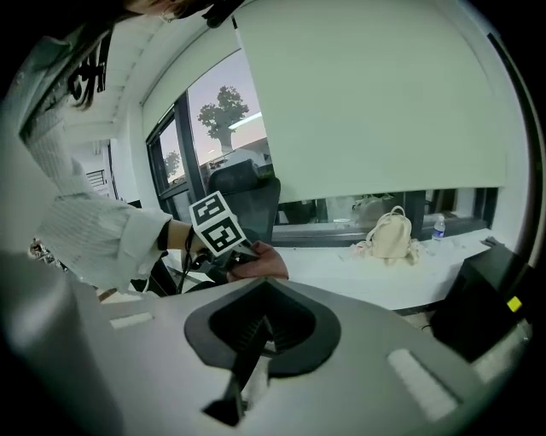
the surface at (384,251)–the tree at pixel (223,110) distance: 1.445 metres
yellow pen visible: no
